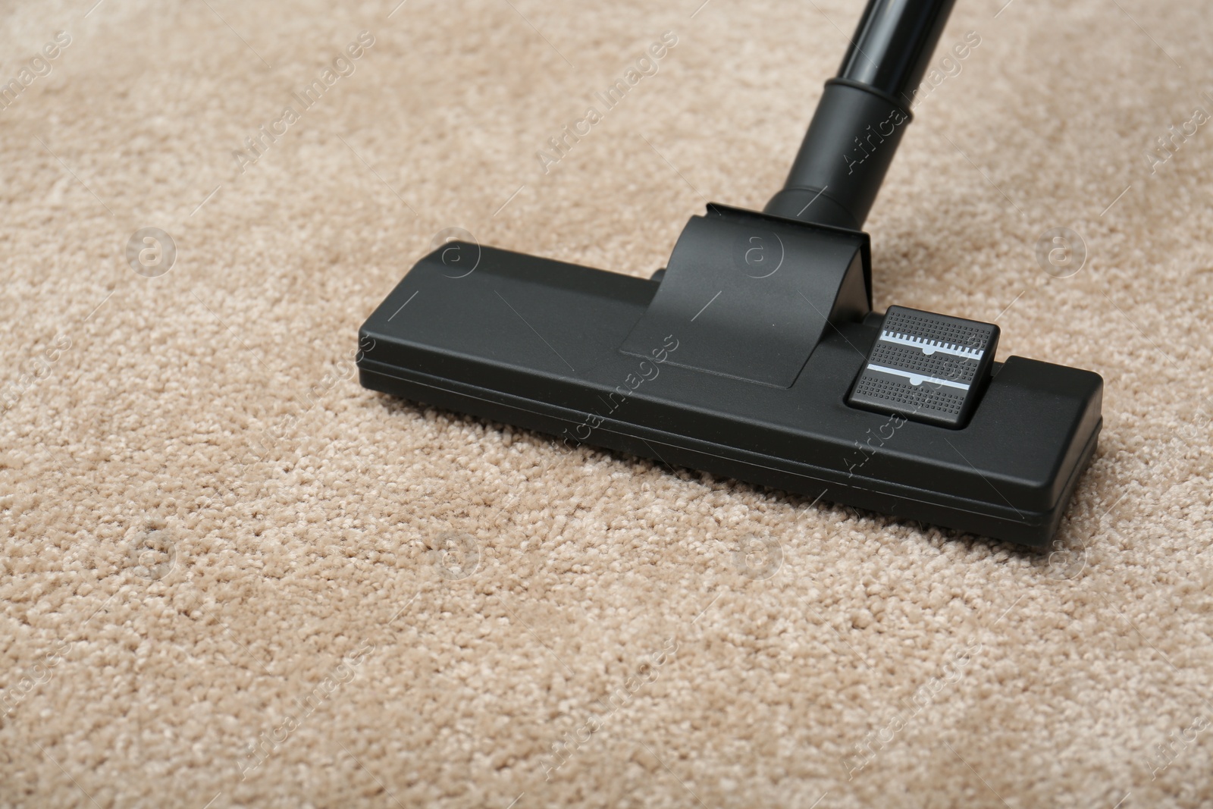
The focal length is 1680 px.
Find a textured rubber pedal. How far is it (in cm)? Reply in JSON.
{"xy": [927, 366], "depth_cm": 58.3}
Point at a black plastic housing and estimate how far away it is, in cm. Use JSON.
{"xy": [722, 420], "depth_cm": 58.3}
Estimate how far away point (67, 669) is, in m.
0.55
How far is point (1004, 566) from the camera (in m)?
0.57
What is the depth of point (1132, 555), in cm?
57.6
